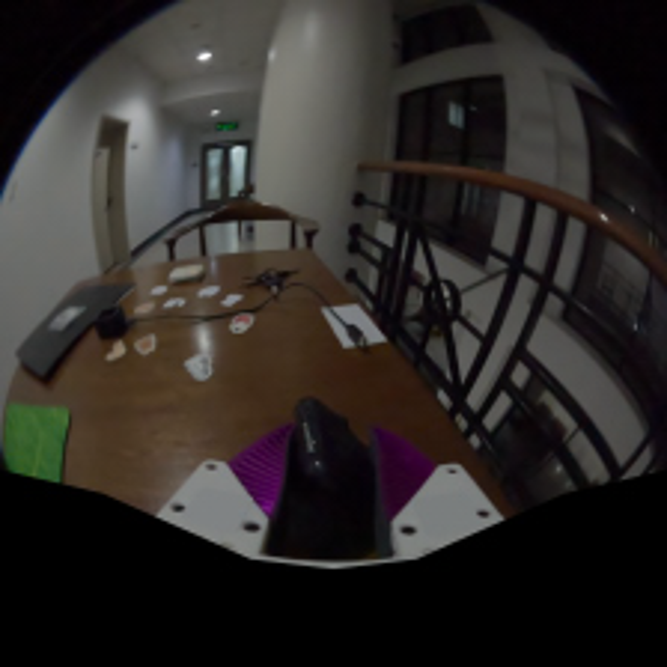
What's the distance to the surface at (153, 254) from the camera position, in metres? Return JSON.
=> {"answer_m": 2.892}
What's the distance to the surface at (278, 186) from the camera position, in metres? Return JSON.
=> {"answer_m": 1.311}
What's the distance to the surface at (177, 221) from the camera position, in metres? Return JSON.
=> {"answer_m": 4.743}
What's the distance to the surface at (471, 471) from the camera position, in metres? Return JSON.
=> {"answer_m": 0.178}
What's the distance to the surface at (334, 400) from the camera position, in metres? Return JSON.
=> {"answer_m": 0.244}
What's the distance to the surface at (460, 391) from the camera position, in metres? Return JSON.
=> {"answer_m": 0.743}
